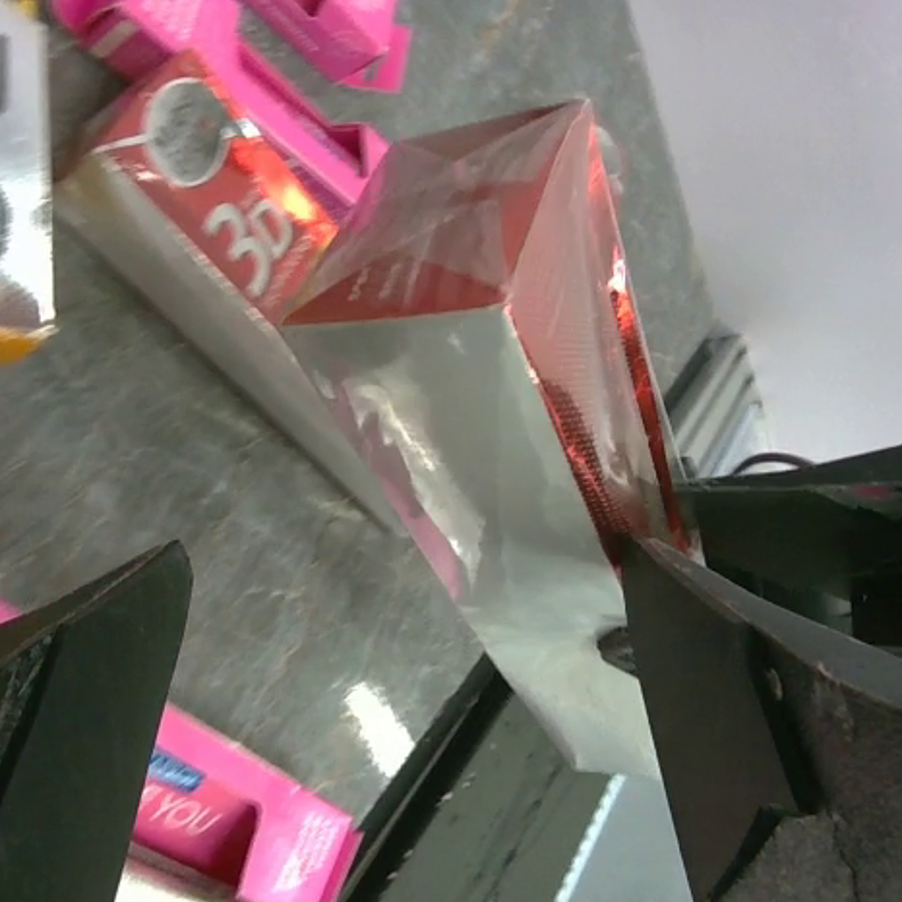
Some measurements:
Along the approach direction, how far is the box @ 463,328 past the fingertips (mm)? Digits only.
7
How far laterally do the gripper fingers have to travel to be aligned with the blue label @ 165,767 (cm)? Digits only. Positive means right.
-7.0
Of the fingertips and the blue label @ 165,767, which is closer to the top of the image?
the fingertips
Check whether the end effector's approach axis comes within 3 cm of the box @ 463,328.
nope
